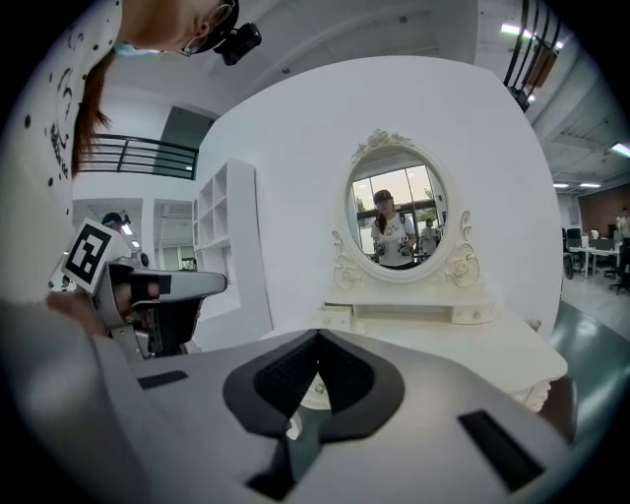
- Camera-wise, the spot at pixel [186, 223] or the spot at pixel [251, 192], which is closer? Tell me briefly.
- Closer: the spot at pixel [251, 192]
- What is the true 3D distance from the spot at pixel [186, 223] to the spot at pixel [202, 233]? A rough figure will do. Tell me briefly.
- Approximately 96 inches.
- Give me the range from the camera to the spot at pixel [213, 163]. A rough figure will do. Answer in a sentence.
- Its depth is about 70 inches.
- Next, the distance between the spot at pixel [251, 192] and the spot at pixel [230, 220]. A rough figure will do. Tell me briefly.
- About 13 inches.
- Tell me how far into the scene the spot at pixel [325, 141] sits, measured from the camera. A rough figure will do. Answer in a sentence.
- It's roughly 30 inches from the lens.
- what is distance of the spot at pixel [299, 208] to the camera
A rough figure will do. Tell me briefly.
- 36 inches, roughly.
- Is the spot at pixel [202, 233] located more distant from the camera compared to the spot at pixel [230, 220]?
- Yes
